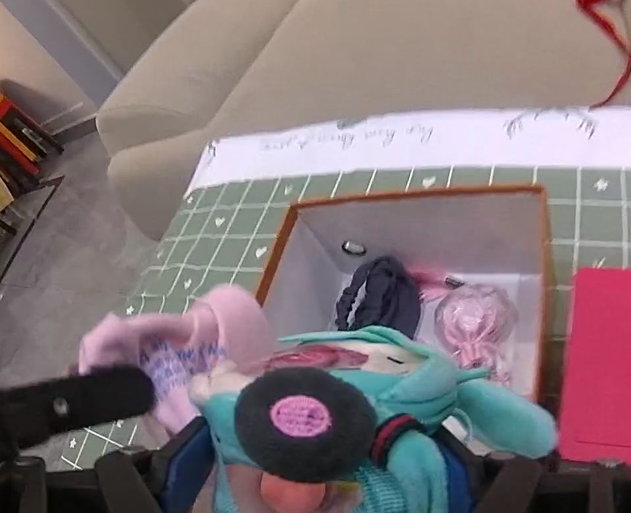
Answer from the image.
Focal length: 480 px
[request] What is the depth value of the spot at (495, 354), in inches? Answer in JSON.
[reply] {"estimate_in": 14.4}
[request] From the camera, how far is the spot at (168, 218), in inches? Answer in JSON.
[reply] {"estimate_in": 40.4}
[request] Is it more than 70 inches from the camera to the spot at (462, 14)? Answer in JSON.
[reply] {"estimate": false}
[request] Compare the depth of the spot at (476, 99) and the spot at (272, 282); which is closer to the camera? Answer in JSON.
[reply] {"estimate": "spot at (272, 282)"}
